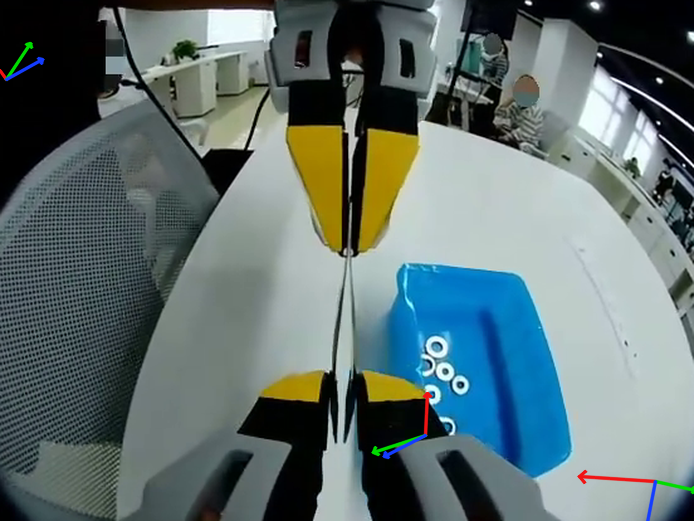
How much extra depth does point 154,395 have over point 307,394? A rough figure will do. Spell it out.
Two inches.

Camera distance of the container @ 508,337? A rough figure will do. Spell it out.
Eight inches.

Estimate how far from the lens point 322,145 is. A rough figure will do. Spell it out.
Three inches.

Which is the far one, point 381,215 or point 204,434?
Point 204,434.

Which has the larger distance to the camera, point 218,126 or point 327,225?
Point 218,126.

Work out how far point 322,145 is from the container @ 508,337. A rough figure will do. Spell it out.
Nine inches.

